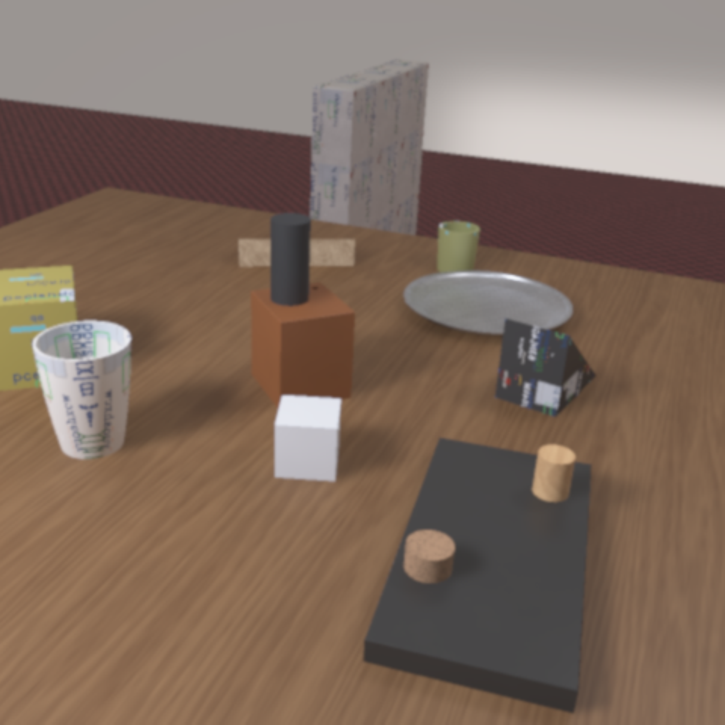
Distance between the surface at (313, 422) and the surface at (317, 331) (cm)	9.5 cm
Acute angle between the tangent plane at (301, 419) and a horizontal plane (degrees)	1 deg
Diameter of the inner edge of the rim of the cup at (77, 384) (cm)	5.7 cm
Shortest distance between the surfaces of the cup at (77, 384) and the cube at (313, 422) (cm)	9.9 cm
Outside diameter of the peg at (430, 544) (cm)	2.5 cm
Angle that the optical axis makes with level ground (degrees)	26 deg
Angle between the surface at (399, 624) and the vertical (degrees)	90 deg
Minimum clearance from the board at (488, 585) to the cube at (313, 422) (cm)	5.6 cm
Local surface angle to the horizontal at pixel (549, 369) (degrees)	90 deg
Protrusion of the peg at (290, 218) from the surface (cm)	6.1 cm
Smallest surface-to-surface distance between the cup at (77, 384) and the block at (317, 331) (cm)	10.3 cm
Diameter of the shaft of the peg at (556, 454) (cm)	2.1 cm
